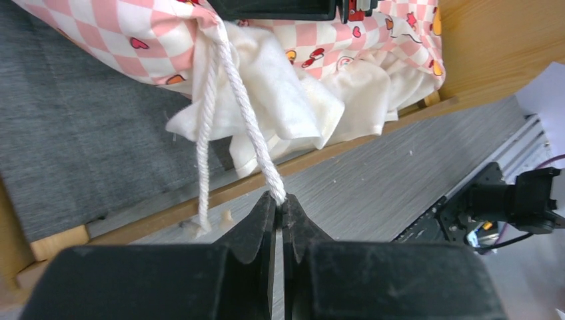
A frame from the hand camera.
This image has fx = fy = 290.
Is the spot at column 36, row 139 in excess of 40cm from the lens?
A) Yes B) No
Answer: B
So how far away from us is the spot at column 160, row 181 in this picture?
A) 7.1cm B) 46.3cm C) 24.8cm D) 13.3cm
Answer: C
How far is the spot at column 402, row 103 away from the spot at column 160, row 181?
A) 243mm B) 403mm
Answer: A
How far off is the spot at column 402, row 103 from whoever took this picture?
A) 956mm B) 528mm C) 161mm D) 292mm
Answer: D
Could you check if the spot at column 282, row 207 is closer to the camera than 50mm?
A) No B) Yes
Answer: A
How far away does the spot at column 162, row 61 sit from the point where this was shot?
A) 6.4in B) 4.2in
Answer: A
